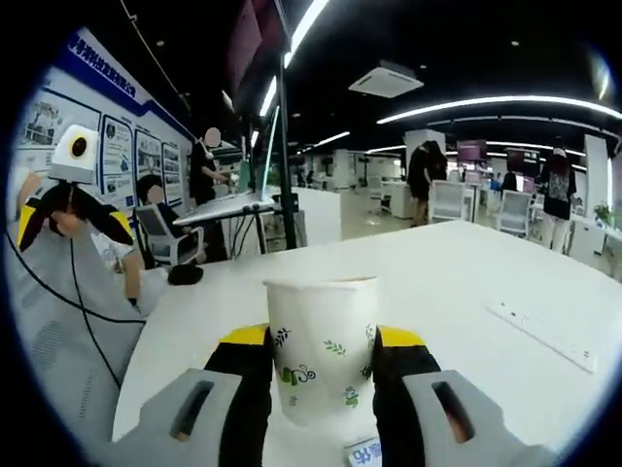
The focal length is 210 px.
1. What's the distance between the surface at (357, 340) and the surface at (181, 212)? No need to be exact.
approximately 462 cm
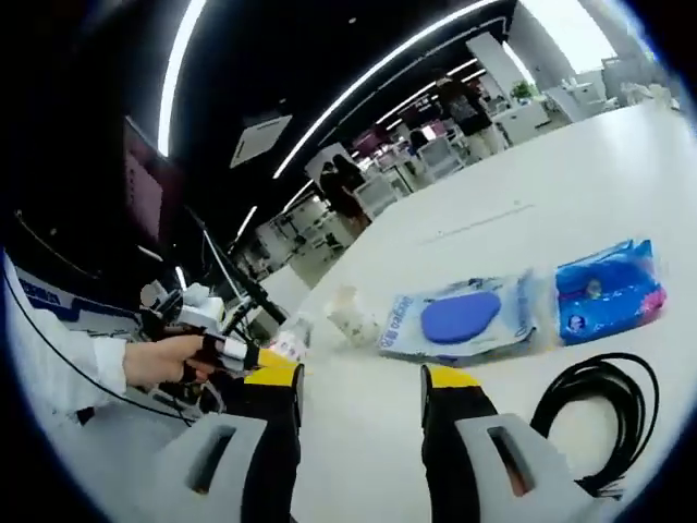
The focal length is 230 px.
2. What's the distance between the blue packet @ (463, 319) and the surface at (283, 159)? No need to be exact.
approximately 548 cm
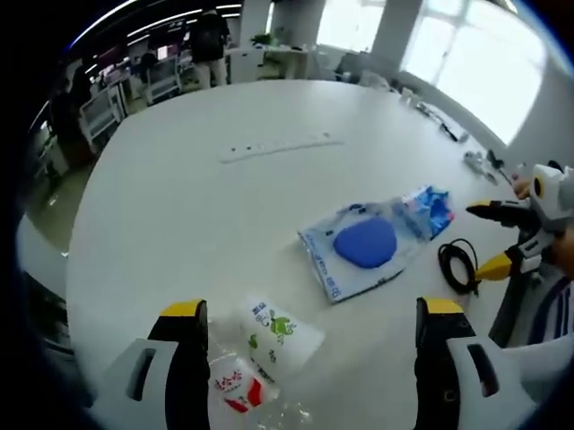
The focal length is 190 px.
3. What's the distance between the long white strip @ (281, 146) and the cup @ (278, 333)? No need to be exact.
approximately 36 cm
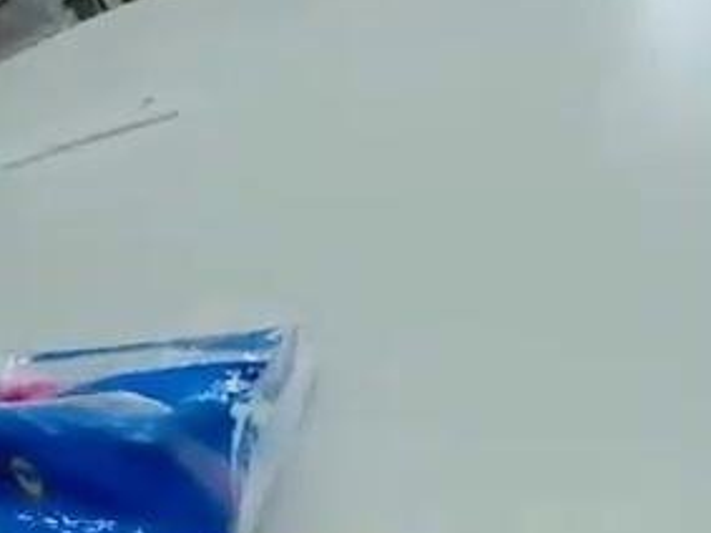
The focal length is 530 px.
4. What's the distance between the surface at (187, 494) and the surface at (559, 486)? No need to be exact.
approximately 10 cm
